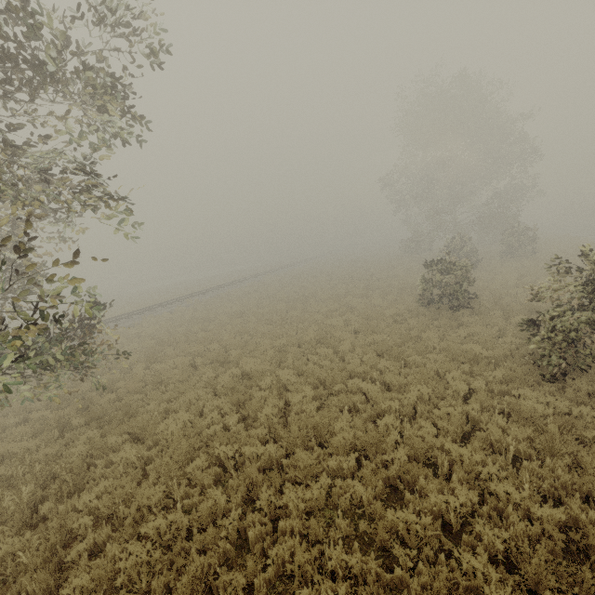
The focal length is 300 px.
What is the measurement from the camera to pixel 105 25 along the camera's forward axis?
5.61 metres

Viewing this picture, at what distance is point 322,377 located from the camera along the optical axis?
10.2m

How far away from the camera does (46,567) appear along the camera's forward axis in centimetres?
503

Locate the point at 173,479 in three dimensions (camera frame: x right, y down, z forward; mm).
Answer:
(-2870, 4203, 6879)

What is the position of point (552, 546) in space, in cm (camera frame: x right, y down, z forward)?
(369, 359, 430)

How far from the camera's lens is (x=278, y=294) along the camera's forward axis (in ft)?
85.2

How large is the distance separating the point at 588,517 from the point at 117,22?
12.0 m

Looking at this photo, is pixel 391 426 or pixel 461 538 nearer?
pixel 461 538

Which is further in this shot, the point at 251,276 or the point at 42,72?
the point at 251,276

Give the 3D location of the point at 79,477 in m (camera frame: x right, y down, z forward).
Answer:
(-5.18, 4.27, 7.06)

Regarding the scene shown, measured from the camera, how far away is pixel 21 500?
6.33 m

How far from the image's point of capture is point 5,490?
7.00 m

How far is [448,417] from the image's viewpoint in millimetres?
7102

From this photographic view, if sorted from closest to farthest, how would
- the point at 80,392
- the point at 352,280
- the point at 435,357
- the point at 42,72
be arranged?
the point at 42,72 < the point at 435,357 < the point at 80,392 < the point at 352,280

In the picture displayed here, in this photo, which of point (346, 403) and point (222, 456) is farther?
point (346, 403)

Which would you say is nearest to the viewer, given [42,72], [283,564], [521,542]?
[521,542]

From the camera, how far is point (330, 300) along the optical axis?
67.5 ft

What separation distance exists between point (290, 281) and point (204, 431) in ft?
89.3

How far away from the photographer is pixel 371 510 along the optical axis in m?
5.26

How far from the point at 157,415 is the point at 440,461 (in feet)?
26.8
